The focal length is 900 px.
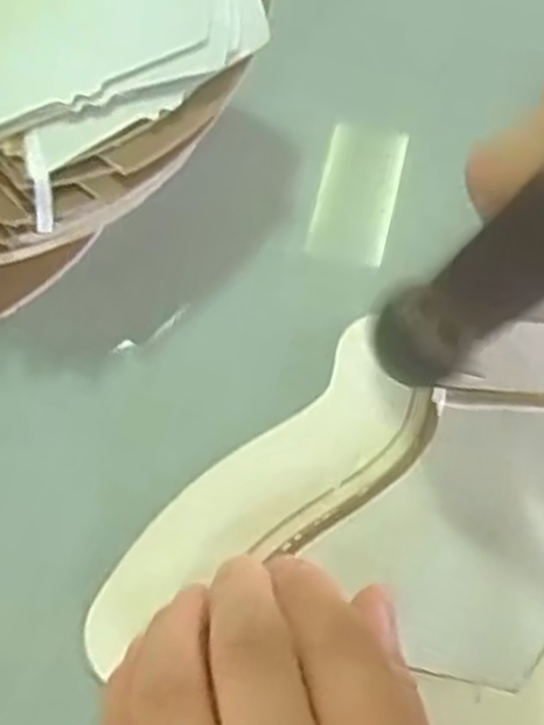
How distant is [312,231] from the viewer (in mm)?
286

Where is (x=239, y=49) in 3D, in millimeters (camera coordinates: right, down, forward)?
(-9, -85, 245)

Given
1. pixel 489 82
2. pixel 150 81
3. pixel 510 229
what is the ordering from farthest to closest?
pixel 489 82
pixel 150 81
pixel 510 229

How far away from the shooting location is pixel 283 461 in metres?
0.253

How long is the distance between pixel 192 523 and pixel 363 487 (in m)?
0.049

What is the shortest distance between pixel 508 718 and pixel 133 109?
185 millimetres

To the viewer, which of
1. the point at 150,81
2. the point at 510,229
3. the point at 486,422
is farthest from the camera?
the point at 486,422

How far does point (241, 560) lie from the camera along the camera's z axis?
0.240m

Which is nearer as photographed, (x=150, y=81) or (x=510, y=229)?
(x=510, y=229)

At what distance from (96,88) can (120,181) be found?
24mm

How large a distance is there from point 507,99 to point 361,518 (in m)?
0.166

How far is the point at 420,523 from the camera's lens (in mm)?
250

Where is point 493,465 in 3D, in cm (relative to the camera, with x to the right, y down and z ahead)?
(6.3, 2.9, 25.7)

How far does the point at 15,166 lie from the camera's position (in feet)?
0.755

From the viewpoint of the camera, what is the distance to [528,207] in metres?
0.178

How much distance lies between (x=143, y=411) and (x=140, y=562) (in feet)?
0.150

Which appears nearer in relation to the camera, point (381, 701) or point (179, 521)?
point (381, 701)

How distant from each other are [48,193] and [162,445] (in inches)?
3.06

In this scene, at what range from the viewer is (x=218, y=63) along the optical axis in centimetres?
24.2

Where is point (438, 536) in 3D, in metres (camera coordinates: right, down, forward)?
(0.046, 0.048, 0.248)

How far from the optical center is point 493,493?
25.4cm

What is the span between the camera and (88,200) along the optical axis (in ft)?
0.774
